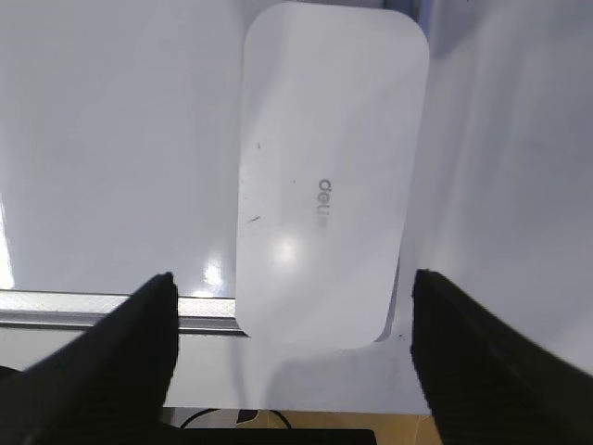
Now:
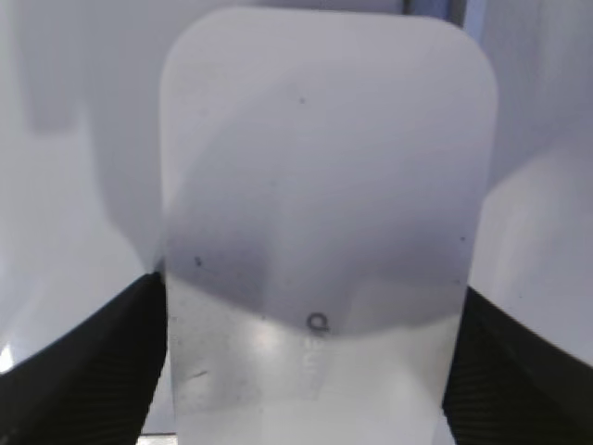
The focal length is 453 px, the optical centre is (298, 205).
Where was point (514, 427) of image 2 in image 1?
on the gripper
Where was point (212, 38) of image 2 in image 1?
[274, 19]
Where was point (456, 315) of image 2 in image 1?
[407, 189]
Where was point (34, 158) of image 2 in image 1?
[154, 95]
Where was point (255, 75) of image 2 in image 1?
[296, 40]
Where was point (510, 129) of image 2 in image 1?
[457, 92]
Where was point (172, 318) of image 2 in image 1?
[240, 182]
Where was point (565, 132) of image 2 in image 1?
[494, 95]
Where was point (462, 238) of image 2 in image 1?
[411, 140]
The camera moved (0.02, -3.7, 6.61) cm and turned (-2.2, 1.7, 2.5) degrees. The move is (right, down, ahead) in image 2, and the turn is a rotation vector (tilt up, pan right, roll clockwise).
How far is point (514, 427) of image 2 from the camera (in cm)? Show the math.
Match in image 1: it moves with the camera, so can't triangulate
Depth by eye ≈ 7.7 cm
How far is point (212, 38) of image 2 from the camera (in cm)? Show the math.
Match in image 1: (274, 19)
Lens distortion: small
With the camera's turn undone = (274, 19) rotated by (2.2, -1.7, -2.5) degrees = (251, -1)
Disparity in x = 251 - 212 = 39 px
Pixels from centre = 251 - 298 = -47 px
Depth = (focal length * move right - pixels from centre * move ahead) / disparity = (453 * 0.02 - (-47) * 6.61) / 39 = (9.06 - (-310.67)) / 39 = 319.73 / 39 = 8.2 cm
